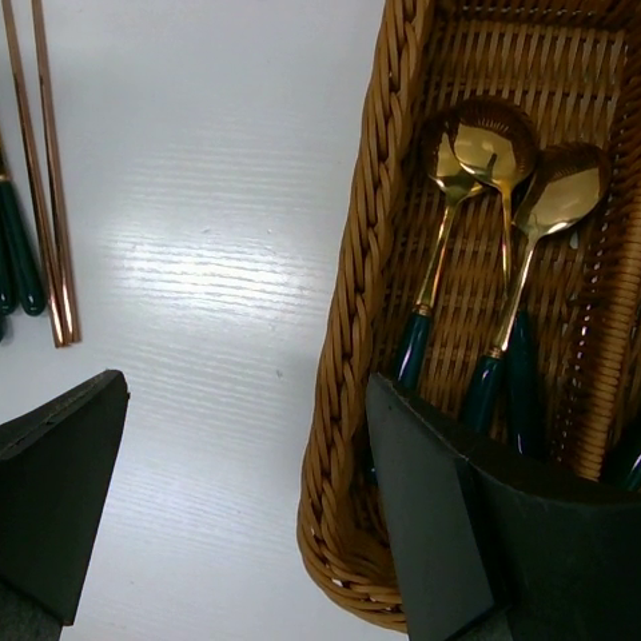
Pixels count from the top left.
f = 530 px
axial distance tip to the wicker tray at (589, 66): 6 inches
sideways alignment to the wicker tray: right by 6 inches
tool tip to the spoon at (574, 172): 7 inches
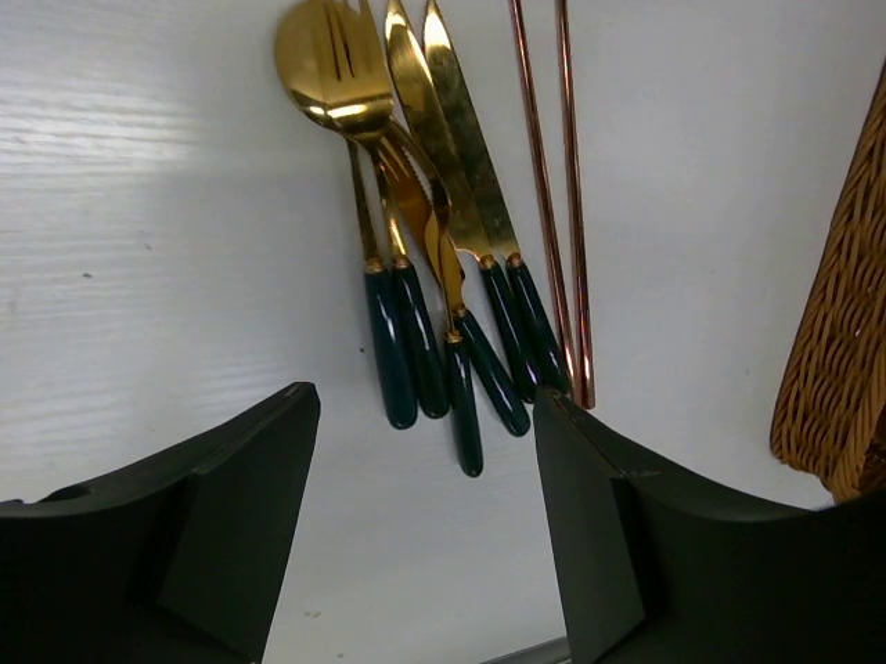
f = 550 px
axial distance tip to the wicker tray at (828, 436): 3 inches
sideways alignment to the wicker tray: right by 10 inches
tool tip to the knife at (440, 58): 6 inches
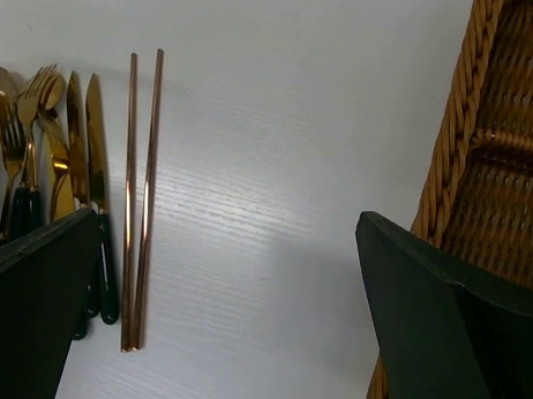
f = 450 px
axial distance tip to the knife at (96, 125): 7 inches
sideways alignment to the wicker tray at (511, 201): right by 7 inches
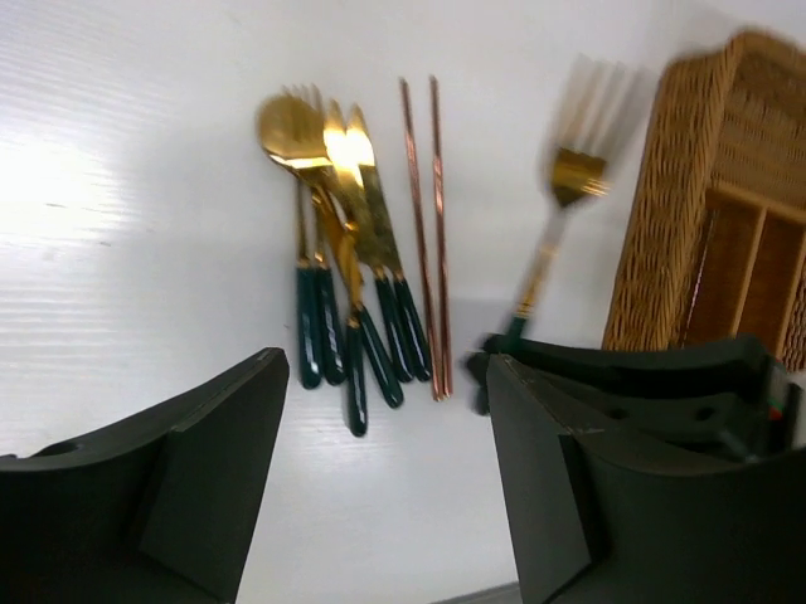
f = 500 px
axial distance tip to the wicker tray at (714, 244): 10 inches
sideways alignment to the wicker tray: right by 12 inches
